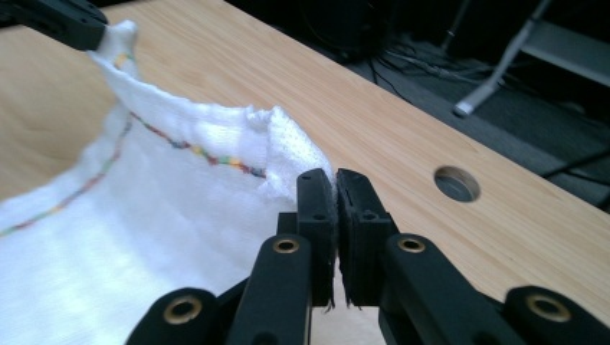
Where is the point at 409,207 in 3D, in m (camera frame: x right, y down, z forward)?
(0.101, 0.034, 0.300)

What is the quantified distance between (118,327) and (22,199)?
0.15 metres

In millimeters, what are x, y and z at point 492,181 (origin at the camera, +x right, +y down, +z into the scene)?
(204, 10, 337)

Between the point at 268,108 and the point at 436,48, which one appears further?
the point at 436,48

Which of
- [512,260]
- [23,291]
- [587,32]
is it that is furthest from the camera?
[587,32]

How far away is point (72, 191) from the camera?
0.859 feet

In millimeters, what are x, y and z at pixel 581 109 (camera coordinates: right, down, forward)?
(1518, -341, 1698)

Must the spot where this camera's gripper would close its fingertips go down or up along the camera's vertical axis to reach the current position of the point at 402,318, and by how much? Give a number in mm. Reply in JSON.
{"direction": "down", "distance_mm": 25}

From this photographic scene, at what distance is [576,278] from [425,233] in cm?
13.4

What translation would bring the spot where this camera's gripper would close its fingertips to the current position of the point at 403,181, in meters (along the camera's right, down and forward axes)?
(0.093, 0.003, 0.209)

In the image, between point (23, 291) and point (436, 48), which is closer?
point (23, 291)

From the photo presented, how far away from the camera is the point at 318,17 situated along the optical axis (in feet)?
4.65

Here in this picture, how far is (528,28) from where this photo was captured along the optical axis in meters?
1.44

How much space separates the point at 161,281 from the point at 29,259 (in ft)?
0.32

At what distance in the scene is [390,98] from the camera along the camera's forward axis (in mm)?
417

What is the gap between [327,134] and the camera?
354mm

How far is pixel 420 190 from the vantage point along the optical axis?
31.6 centimetres

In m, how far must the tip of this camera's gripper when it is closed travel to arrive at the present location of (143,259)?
0.18

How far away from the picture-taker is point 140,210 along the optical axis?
0.816 feet

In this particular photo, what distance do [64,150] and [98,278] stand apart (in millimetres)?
146

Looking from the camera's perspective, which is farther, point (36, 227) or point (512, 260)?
point (512, 260)

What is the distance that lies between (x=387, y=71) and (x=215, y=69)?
1518mm

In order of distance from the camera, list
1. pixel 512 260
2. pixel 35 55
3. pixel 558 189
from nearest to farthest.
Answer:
pixel 512 260 < pixel 558 189 < pixel 35 55

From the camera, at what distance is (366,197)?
8.7 cm

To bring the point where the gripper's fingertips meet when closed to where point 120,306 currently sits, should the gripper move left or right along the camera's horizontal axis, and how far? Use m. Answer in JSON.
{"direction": "left", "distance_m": 0.133}

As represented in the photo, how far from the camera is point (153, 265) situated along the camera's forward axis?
0.750ft

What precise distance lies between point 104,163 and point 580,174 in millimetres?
1677
